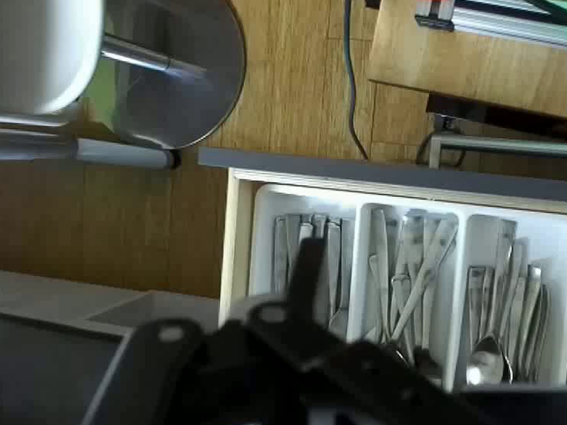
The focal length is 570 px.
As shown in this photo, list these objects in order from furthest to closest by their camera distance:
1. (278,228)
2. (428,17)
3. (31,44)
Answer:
(31,44) → (278,228) → (428,17)

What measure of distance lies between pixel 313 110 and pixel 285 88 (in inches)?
4.04

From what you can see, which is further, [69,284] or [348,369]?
[69,284]

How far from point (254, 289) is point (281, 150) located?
92.7 centimetres

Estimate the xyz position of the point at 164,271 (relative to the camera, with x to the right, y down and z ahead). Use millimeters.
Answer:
(-337, 170, 1718)

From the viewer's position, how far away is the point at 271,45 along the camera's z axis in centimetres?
156.4

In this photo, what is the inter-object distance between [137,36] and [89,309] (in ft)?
2.571

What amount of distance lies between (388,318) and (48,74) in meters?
0.799

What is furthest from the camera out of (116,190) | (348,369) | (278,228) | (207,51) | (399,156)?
(116,190)

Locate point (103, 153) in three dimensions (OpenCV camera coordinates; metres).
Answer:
(-0.496, -0.168, 1.686)

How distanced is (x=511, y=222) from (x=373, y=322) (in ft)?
0.658

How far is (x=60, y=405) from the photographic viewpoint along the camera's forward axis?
1.178 meters

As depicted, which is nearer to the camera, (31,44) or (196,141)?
(31,44)

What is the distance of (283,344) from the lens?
109 millimetres

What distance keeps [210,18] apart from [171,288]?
775 mm

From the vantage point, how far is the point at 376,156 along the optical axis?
1.465m

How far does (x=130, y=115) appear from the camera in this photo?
5.669 feet

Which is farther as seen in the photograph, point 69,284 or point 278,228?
point 69,284

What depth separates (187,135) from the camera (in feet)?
5.477

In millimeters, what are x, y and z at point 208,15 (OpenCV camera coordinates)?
(-202, -546, 1612)

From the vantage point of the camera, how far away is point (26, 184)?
186.5 centimetres

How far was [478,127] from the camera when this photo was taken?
70.3 cm

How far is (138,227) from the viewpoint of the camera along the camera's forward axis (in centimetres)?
173.8
